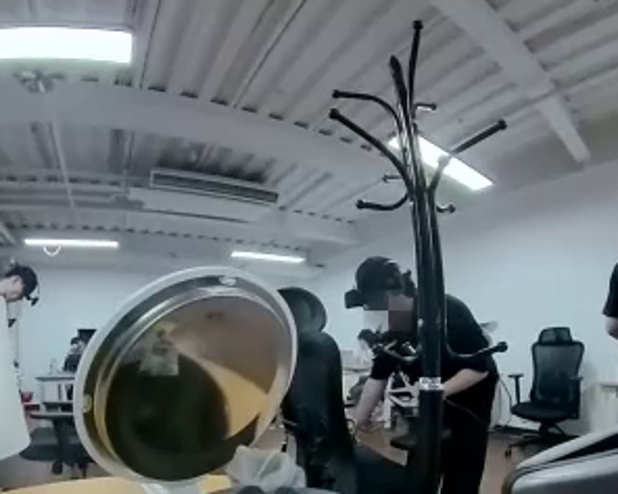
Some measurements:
The distance from the camera to the point at (120, 438) is 11 cm.
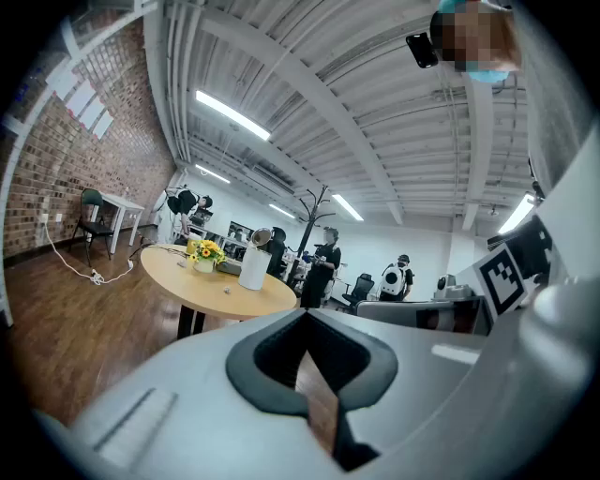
The distance from the camera to the point at (427, 217) is 291 cm.
